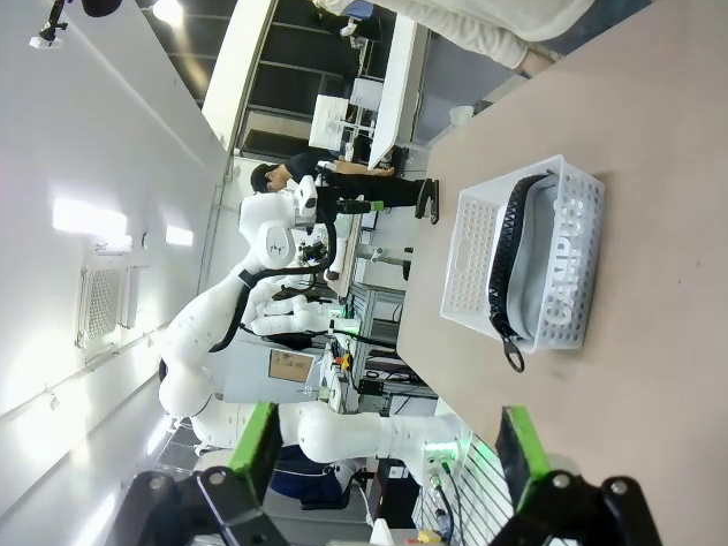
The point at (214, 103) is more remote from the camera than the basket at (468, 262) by 4.52m.
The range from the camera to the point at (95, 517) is 2.46m.
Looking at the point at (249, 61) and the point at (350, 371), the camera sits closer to the point at (350, 371).
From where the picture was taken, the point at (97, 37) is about 1.68m away.
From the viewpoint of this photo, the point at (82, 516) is 2.25m away.
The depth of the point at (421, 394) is 2.49m.
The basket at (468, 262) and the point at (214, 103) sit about 5.56m from each other.
